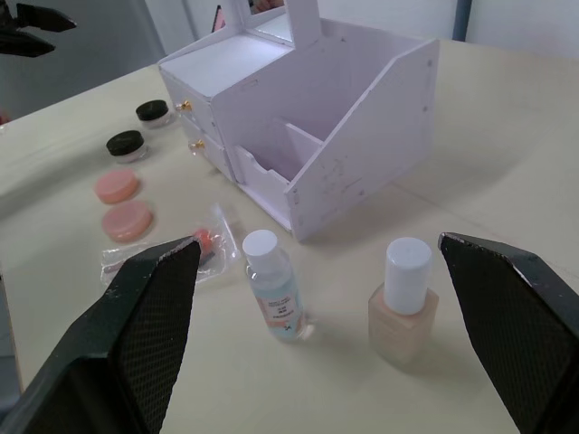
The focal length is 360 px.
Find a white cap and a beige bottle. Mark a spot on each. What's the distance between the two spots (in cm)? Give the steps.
White cap: at (409, 255), depth ≈ 18.6 cm
Beige bottle: at (403, 306), depth ≈ 20.4 cm
Difference in the image plane ≈ 3.2 cm
Depth difference = 20.4 − 18.6 = 1.8 cm
Straight-line distance = √(difference in the image plane² + depth difference²) = √(3.2² + 1.8²) = 3.7 cm
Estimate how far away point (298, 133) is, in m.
0.36
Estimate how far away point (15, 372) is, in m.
0.31
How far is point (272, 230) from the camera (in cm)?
37.4
